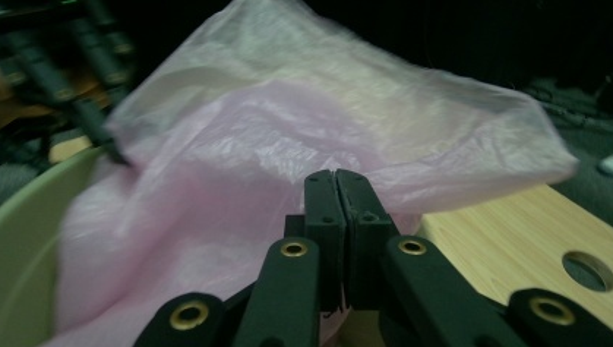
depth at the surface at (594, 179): 1346 mm
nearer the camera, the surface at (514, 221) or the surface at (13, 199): the surface at (13, 199)
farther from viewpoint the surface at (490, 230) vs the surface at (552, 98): the surface at (552, 98)
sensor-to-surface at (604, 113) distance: 1673 mm
